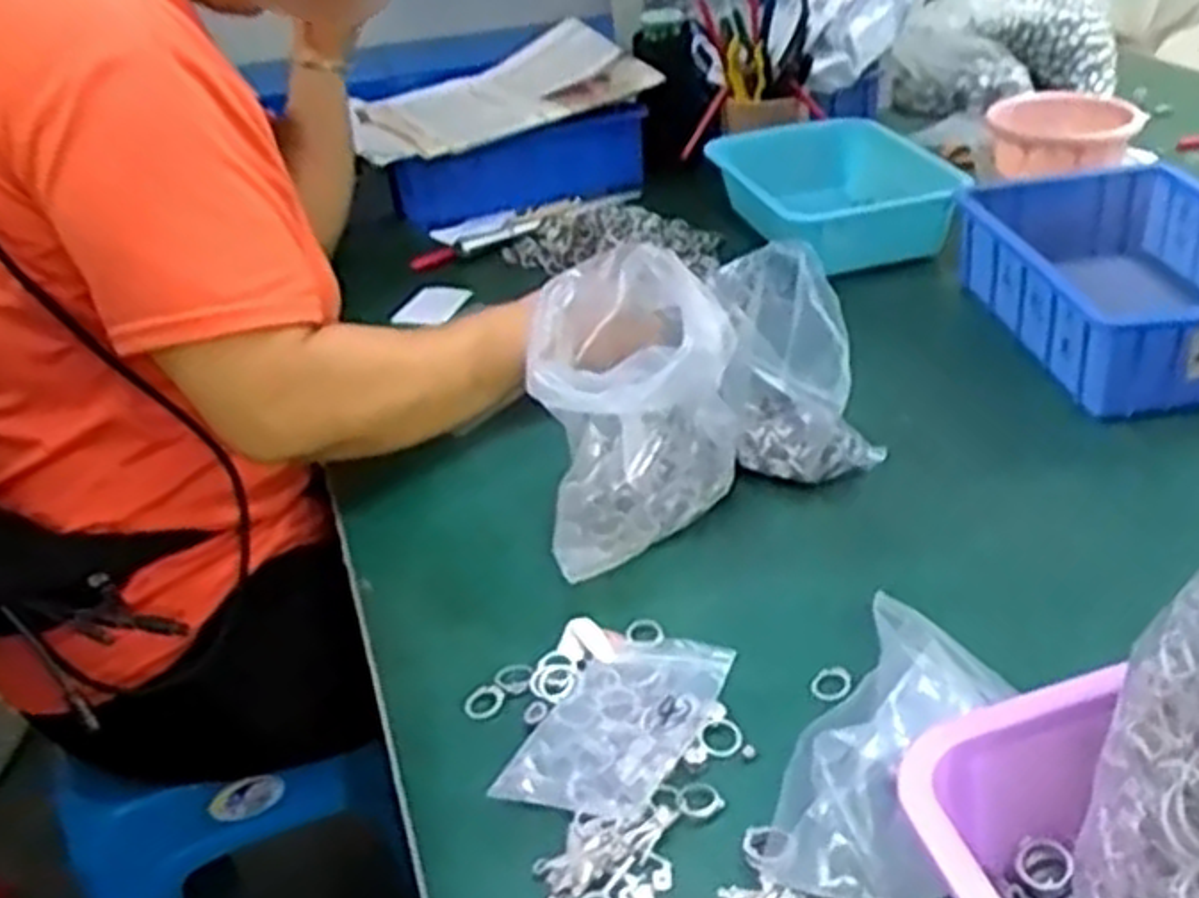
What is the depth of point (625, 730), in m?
0.54
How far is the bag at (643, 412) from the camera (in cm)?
68.6
